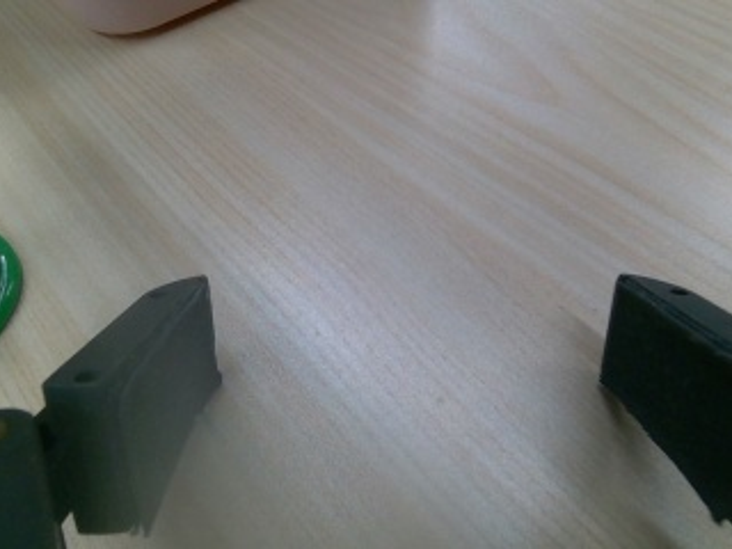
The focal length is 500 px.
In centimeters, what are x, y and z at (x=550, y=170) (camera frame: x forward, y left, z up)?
(12.9, -4.8, 2.7)

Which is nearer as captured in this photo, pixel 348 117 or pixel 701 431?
pixel 701 431

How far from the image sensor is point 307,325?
109 millimetres

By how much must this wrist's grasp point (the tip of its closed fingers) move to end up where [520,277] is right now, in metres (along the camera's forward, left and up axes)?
(0.002, -0.027, 0.006)

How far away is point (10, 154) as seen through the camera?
0.437 feet

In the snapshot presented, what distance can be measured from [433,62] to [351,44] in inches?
1.04

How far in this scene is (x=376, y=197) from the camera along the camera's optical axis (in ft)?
0.411

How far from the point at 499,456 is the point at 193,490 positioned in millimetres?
59

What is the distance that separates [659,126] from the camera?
13.6 centimetres

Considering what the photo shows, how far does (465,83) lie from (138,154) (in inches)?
3.70

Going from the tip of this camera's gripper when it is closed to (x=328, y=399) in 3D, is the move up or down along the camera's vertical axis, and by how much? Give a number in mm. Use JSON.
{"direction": "down", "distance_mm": 19}

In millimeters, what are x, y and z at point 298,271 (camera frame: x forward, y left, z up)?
(116, 16, 1)

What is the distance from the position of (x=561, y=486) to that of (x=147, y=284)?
0.098 metres

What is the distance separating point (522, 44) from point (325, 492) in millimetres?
139

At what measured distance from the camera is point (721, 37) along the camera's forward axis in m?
0.153

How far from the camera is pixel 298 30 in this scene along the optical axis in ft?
0.516

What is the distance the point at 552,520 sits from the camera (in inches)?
3.64

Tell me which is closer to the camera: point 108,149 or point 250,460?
point 250,460

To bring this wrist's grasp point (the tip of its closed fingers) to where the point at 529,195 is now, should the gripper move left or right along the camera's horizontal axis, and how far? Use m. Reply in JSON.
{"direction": "right", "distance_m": 0.033}

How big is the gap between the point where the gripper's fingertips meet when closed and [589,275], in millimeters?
44

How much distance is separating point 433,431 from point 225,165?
84 mm

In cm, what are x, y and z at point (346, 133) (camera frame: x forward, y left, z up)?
(13.6, 0.5, 3.8)

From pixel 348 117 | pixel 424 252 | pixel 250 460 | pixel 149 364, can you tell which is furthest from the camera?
pixel 348 117

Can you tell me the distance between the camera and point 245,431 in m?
0.100

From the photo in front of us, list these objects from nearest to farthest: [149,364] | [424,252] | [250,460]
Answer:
[149,364]
[250,460]
[424,252]

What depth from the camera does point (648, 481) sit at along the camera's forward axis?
95mm

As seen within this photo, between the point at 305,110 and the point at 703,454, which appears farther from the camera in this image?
the point at 305,110
